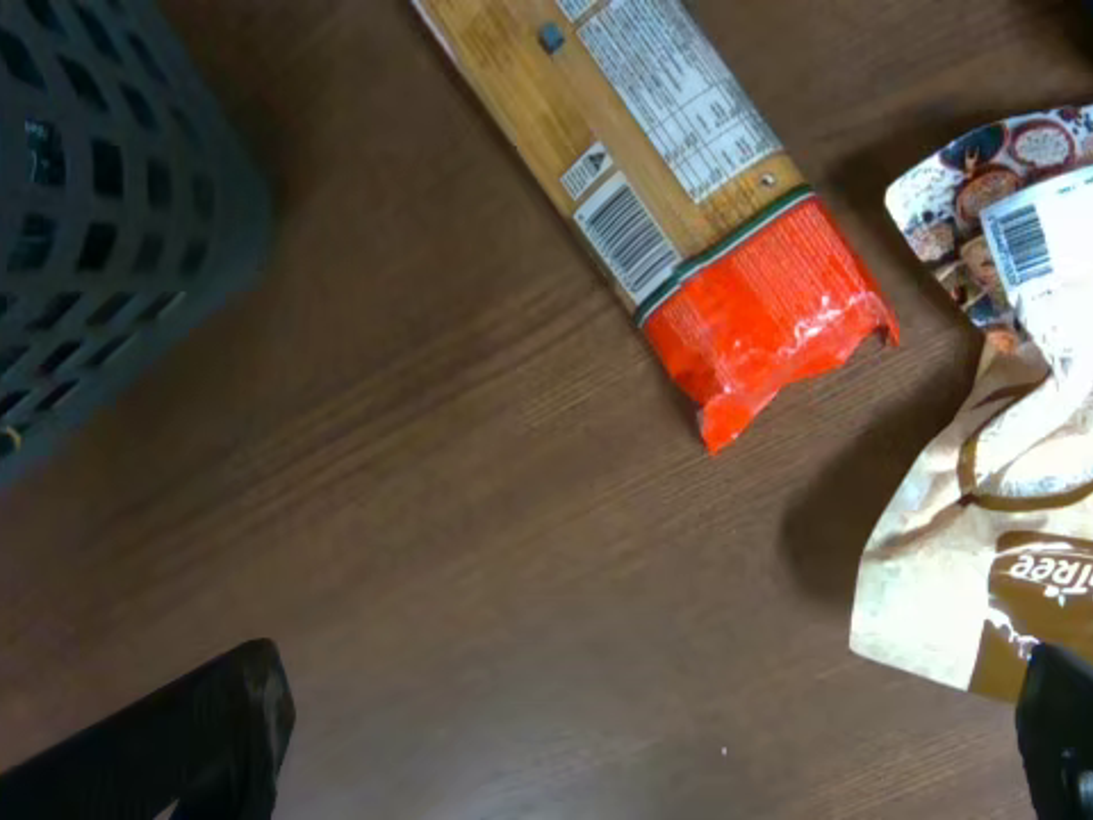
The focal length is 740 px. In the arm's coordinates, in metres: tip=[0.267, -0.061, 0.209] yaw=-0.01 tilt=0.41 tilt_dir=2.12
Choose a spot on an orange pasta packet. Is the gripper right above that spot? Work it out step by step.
Orange pasta packet: at (663, 158)
Where the gripper would land: (775, 450)
Error right in the picture ≈ -0.041 m
Error up in the picture ≈ 0.112 m
Picture right, in the arm's axes = (cos(yaw), sin(yaw)) = (cos(-0.01), sin(-0.01)) = (1.000, -0.010)
Picture up, in the arm's axes = (-sin(yaw), cos(yaw)) = (0.010, 1.000)
Move = error right * picture right + error up * picture up = -0.041 * (1.000, -0.010) + 0.112 * (0.010, 1.000) = (-0.040, 0.112) m
Goal = tip + move = (0.267, -0.061) + (-0.040, 0.112) = (0.227, 0.051) m
Length of the move = sqrt((-0.040)^2 + 0.112^2) = 0.119 m
Lined up (within 0.02 m)? 0.119 >= 0.02, so no
